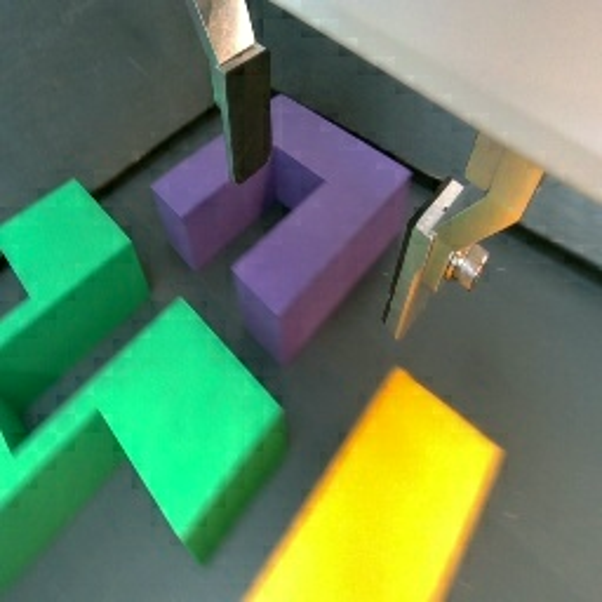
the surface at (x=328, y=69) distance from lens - 10.5 inches
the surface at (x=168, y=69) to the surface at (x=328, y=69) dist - 4.5 inches
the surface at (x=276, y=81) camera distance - 11.4 inches
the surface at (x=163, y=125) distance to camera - 10.2 inches
